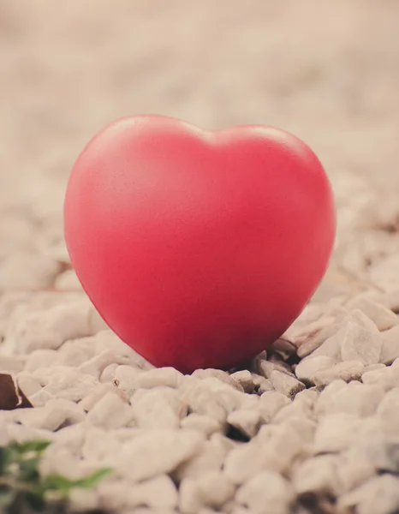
Give an estimate of the distance between the red heart at x=198, y=236 and the spot at pixel x=313, y=225.
roughly 3.4 cm
distance from camera to the spot at pixel x=313, y=225?
roughly 31.5 cm
Give me the depth of the red heart.
roughly 30.4 cm
How far is the spot at pixel x=152, y=187 located from the spot at pixel x=198, y=426?
roughly 6.7 cm
Find the depth of the spot at pixel x=152, y=187.
roughly 30.5 cm
Camera distance of the spot at pixel x=289, y=150?
roughly 31.7 cm
How far is the spot at pixel x=198, y=426 from where the picture was taken?
roughly 27.6 cm
